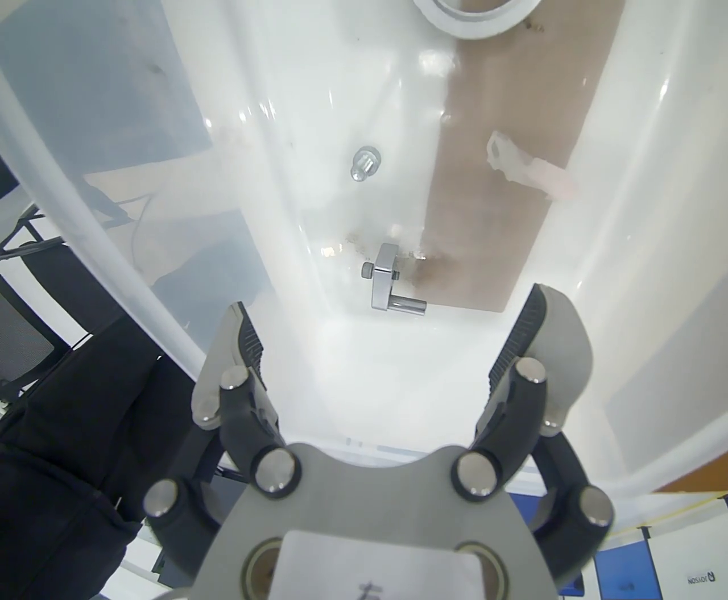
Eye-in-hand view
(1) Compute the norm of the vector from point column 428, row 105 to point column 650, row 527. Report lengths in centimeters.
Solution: 487.9 centimetres
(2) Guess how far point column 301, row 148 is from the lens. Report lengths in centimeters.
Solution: 13.6 centimetres
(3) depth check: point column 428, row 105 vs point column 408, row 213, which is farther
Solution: Point column 408, row 213
